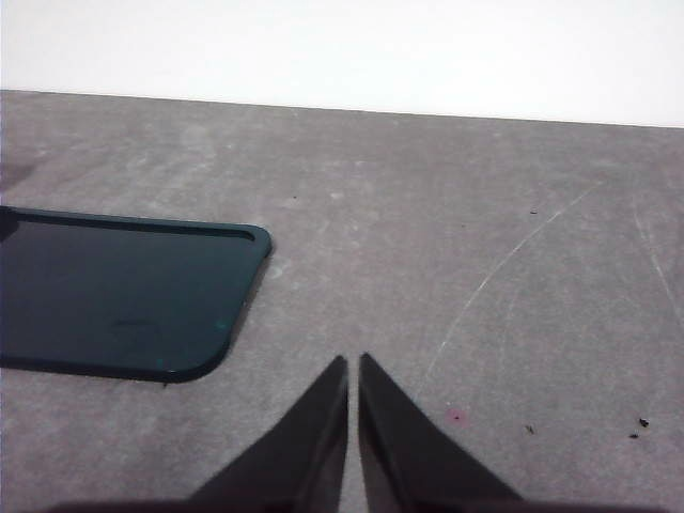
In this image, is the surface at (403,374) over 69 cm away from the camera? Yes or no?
No
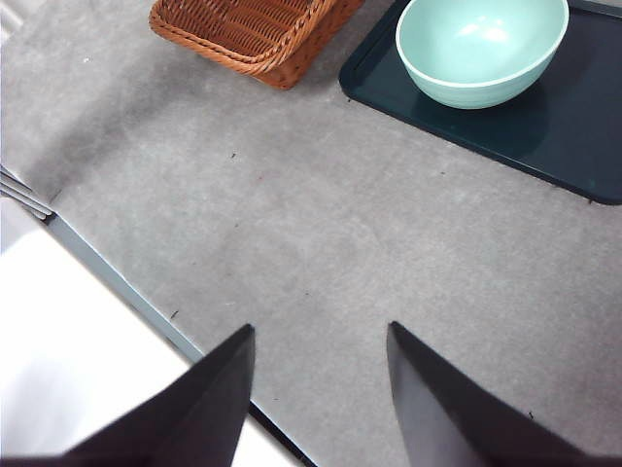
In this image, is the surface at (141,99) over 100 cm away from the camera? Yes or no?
No
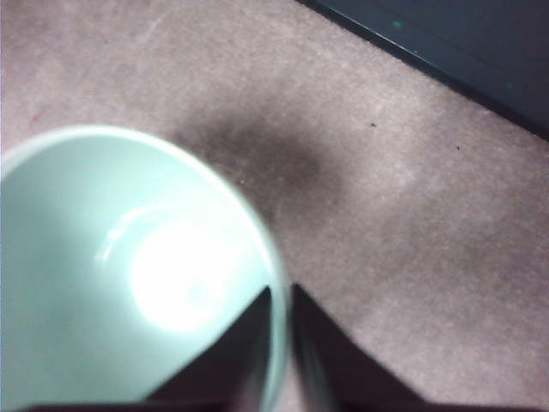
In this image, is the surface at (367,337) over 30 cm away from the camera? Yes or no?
No
